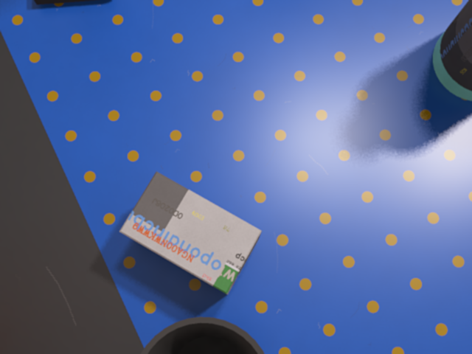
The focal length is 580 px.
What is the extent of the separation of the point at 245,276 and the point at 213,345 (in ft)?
0.157

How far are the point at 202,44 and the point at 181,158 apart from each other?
85 millimetres

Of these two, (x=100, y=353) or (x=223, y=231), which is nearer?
(x=223, y=231)

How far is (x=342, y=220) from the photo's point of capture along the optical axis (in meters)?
0.384

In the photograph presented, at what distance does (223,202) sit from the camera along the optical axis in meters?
0.387

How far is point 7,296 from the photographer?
0.375m

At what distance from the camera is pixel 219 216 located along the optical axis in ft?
1.082

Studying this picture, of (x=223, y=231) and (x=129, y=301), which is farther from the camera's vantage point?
(x=129, y=301)

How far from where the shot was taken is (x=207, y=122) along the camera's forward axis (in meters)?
0.399

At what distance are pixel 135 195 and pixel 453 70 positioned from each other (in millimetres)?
228

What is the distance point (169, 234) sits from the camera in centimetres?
32.8

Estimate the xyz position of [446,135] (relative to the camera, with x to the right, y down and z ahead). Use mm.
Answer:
(145, -29, 397)

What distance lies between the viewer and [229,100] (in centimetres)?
40.2

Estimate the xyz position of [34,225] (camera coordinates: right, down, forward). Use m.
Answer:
(-0.134, 0.032, 0.384)

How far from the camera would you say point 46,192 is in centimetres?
38.9

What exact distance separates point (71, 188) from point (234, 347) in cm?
15.0

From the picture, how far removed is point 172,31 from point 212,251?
0.173 metres

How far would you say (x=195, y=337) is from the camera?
1.172ft

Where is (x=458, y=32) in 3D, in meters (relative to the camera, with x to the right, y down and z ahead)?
(0.139, -0.090, 0.361)

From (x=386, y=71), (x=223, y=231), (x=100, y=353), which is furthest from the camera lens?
(x=386, y=71)

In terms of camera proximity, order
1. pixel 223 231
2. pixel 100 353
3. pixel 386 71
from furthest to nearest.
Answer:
pixel 386 71
pixel 100 353
pixel 223 231

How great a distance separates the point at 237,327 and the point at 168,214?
0.249 ft
